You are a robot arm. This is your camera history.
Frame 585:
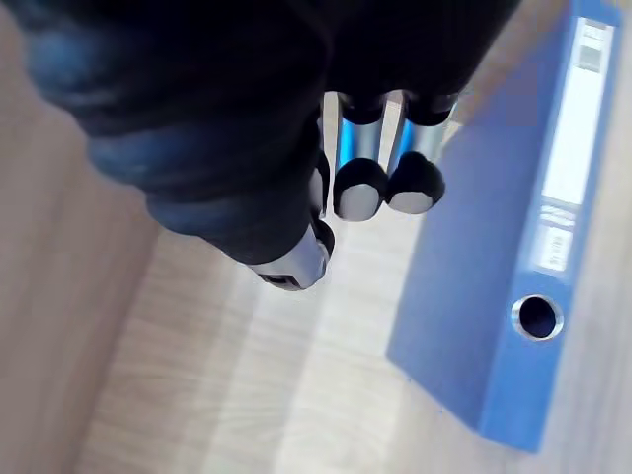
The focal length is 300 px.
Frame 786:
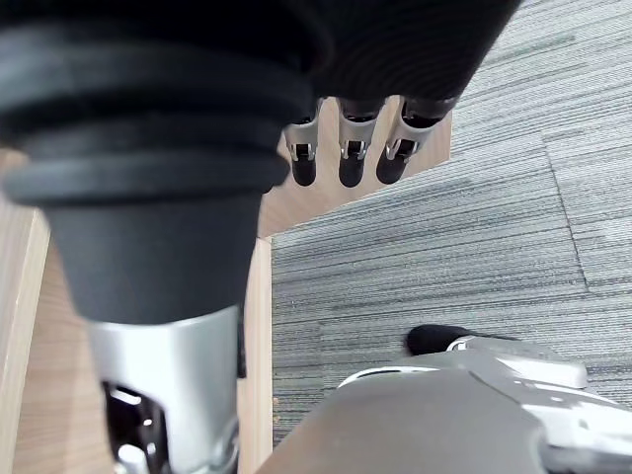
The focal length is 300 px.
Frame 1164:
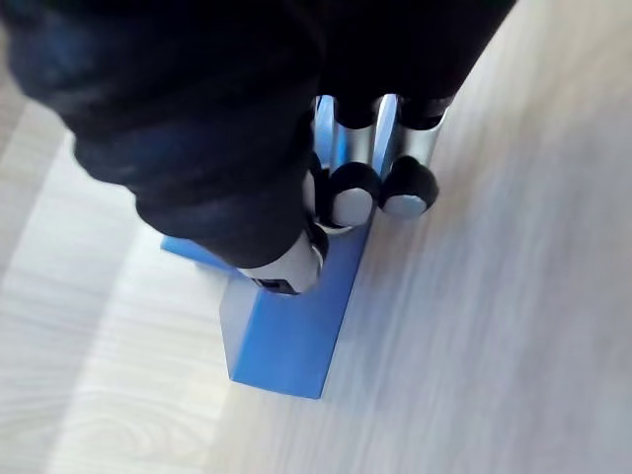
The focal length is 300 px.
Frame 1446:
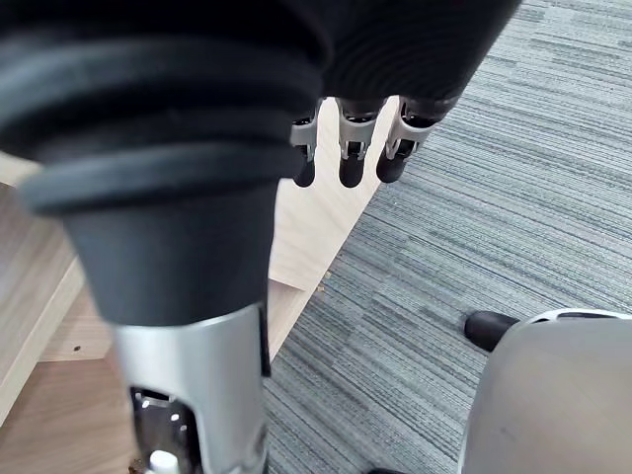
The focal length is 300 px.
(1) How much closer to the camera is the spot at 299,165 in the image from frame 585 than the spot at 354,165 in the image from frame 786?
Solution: 11.9 centimetres
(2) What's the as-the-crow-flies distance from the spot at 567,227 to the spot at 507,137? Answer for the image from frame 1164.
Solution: 3.9 centimetres
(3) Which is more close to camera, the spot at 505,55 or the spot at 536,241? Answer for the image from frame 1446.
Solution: The spot at 536,241
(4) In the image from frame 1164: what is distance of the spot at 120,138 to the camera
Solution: 4.5 centimetres
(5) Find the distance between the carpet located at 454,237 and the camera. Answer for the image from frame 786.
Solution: 57.6 centimetres
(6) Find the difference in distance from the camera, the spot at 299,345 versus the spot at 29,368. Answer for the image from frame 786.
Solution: 36.6 centimetres
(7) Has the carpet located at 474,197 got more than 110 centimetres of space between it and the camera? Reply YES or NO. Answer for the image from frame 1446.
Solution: NO
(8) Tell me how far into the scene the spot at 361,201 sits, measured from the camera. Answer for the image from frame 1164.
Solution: 9.7 centimetres
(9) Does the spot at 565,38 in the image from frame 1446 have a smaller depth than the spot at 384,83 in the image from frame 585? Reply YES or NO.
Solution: NO
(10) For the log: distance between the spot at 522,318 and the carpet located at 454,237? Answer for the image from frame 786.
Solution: 17.8 centimetres
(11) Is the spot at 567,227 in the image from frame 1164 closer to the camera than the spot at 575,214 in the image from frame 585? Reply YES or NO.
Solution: YES
